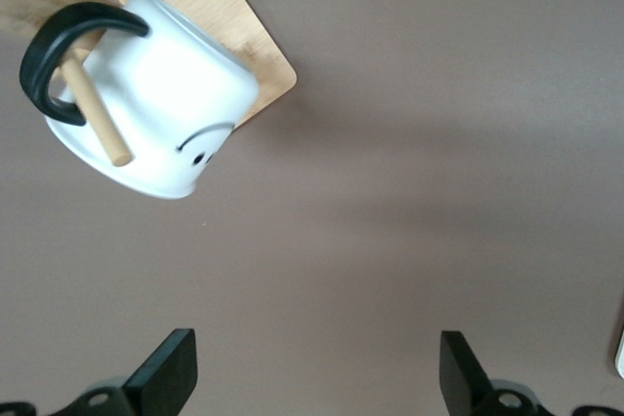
For the TCP to aim directly at the black handle, the required in-plane correction is 11 cm left and 14 cm up.
The camera sees the black handle at a depth of 19 cm.
